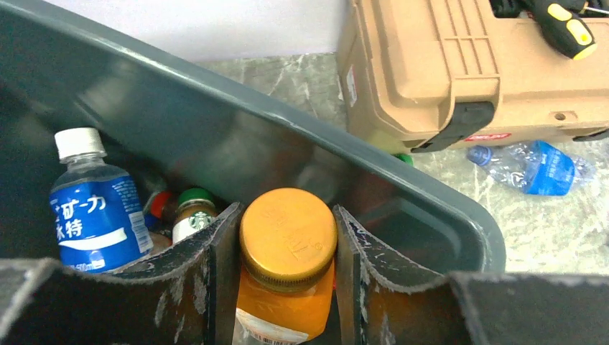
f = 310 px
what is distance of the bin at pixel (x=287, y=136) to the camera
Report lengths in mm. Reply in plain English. Somewhere near 145 mm.
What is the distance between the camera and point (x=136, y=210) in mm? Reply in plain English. Somewhere near 262 mm.
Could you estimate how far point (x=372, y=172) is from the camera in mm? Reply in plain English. Depth: 140 mm.
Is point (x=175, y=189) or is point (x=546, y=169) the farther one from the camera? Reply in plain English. Looks like point (x=546, y=169).
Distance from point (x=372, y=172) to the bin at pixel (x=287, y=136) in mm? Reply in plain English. That's roughly 42 mm.
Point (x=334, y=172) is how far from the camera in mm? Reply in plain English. That's 157 mm.
